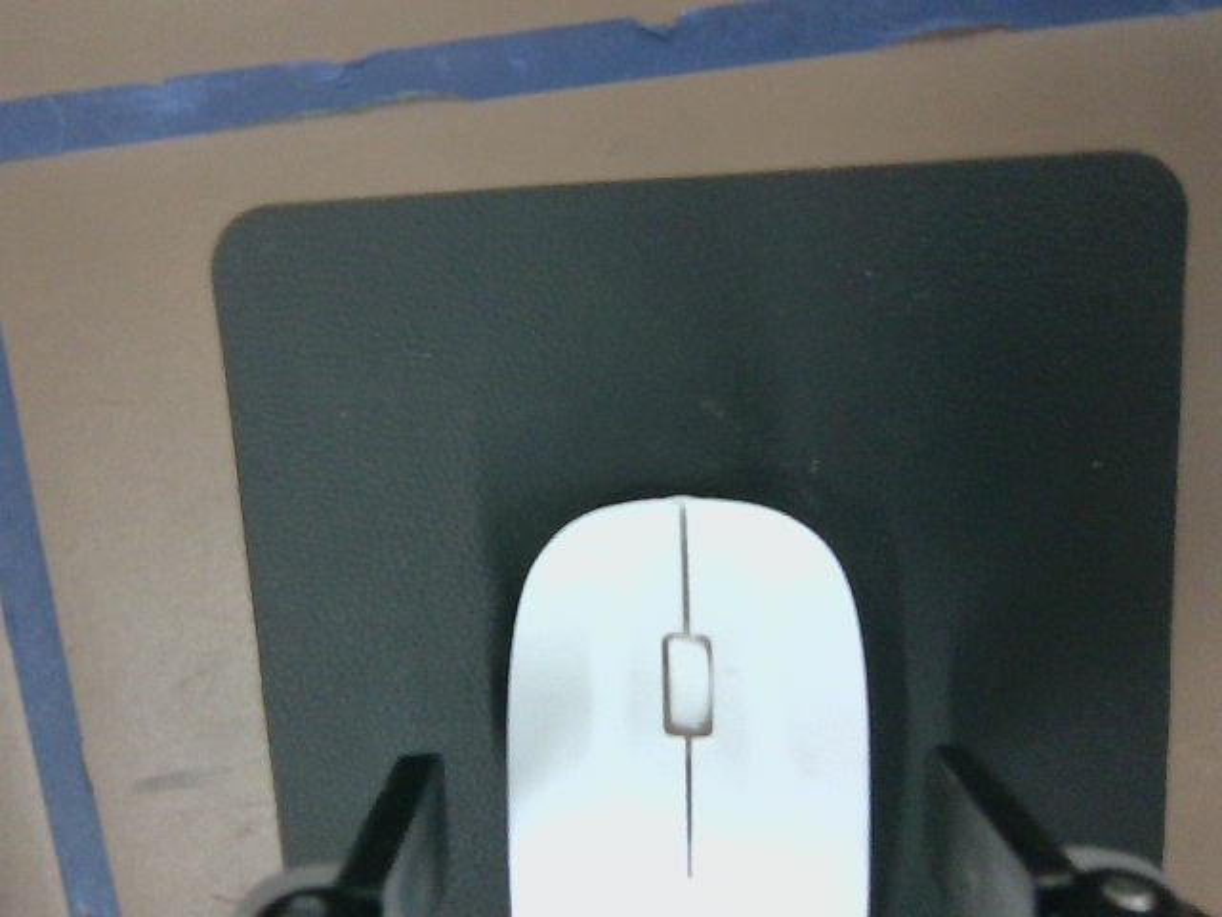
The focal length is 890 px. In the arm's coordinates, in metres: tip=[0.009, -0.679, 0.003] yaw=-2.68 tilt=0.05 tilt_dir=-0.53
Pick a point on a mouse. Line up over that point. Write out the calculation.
Mouse: pixel (690, 711)
Where the gripper would land: (680, 778)
Offset right in the image ~ 0.001 m
Offset up in the image ~ 0.018 m
Image right, in the arm's axes = (cos(yaw), sin(yaw)) = (cos(-2.68), sin(-2.68)) = (-0.895, -0.445)
Image up, in the arm's axes = (-sin(yaw), cos(yaw)) = (0.445, -0.895)
Move = offset right * image right + offset up * image up = 0.001 * (-0.895, -0.445) + 0.018 * (0.445, -0.895) = (0.007, -0.017) m
Target = tip + move = (0.009, -0.679) + (0.007, -0.017) = (0.016, -0.696) m
Length of the move = sqrt(0.007**2 + (-0.017)**2) = 0.018 m
Lined up before moving (within 0.02 m)? 0.018 < 0.02, so yes
